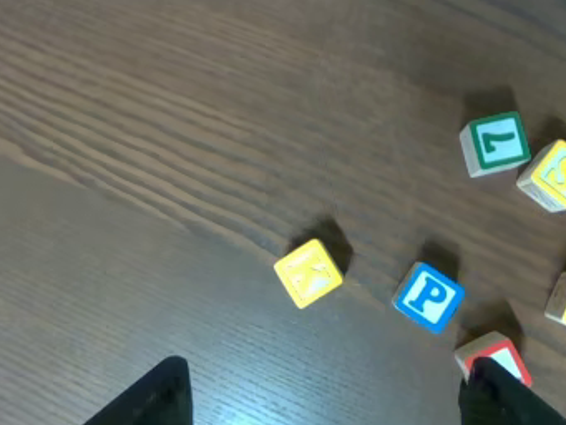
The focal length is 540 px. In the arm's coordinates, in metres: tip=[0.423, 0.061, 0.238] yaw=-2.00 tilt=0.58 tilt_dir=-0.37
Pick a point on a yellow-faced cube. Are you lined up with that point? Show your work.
Yellow-faced cube: pixel (309, 274)
Going straight down, the gripper lands at: (335, 302)
Offset right in the image ≈ -0.014 m
Offset up in the image ≈ 0.017 m
Image right, in the arm's axes = (cos(yaw), sin(yaw)) = (cos(-2.00), sin(-2.00)) = (-0.416, -0.909)
Image up, in the arm's axes = (-sin(yaw), cos(yaw)) = (0.909, -0.416)
Move = offset right · image right + offset up · image up = -0.014 · (-0.416, -0.909) + 0.017 · (0.909, -0.416) = (0.021, 0.006) m
Target = tip + move = (0.423, 0.061) + (0.021, 0.006) = (0.444, 0.067) m
Distance to move = √(0.021² + 0.006²) = 0.022 m
Lined up (within 0.02 m)? 0.022 ≥ 0.02, so no
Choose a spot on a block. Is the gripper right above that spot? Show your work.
Block: pixel (556, 180)
Going straight down, the gripper lands at: (335, 302)
Offset right in the image ≈ 0.127 m
Offset up in the image ≈ 0.071 m
Image right, in the arm's axes = (cos(yaw), sin(yaw)) = (cos(-2.00), sin(-2.00)) = (-0.416, -0.909)
Image up, in the arm's axes = (-sin(yaw), cos(yaw)) = (0.909, -0.416)
Move = offset right · image right + offset up · image up = 0.127 · (-0.416, -0.909) + 0.071 · (0.909, -0.416) = (0.012, -0.145) m
Target = tip + move = (0.423, 0.061) + (0.012, -0.145) = (0.435, -0.084) m
Distance to move = √(0.012² + (-0.145)²) = 0.145 m
Lined up (within 0.02 m)? 0.145 ≥ 0.02, so no
